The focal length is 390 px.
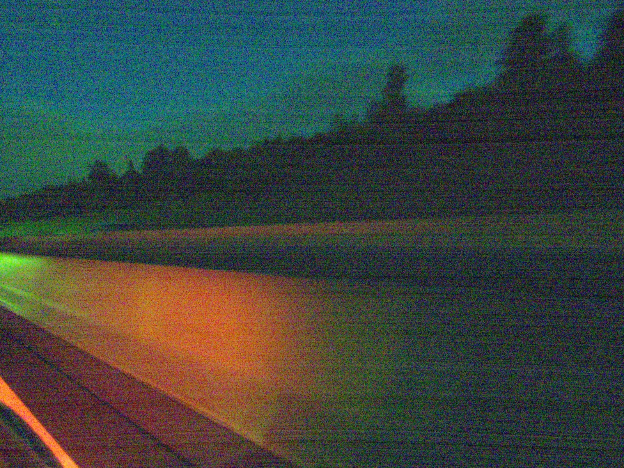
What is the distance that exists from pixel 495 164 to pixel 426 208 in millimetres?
6961

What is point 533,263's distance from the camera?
3.25m

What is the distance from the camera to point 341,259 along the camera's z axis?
471 centimetres

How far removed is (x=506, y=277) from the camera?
2.63 m

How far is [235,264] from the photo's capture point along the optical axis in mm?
5625

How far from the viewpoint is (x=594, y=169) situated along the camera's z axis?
2348 centimetres

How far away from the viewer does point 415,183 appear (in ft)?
107

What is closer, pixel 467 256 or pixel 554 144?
pixel 467 256

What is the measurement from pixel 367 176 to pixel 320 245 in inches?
1353

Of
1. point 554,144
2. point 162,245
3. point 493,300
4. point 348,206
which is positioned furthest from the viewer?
point 348,206

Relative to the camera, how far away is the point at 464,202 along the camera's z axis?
26.8 metres

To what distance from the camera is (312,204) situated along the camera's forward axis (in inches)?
1512

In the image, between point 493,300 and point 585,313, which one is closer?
point 585,313

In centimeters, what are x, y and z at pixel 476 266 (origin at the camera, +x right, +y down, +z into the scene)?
(138, 26, 322)

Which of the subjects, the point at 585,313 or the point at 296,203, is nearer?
the point at 585,313

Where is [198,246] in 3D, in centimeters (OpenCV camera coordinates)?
(-194, 20, 673)

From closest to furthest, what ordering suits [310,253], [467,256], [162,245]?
[467,256]
[310,253]
[162,245]

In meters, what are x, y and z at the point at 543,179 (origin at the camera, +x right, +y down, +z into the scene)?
(15.29, -3.50, 25.06)

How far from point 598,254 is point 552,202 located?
2275 cm

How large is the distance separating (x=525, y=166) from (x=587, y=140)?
14.5 feet

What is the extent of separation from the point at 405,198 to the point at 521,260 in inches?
1121

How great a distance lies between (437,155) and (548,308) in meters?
36.3

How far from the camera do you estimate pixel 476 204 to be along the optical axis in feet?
84.8
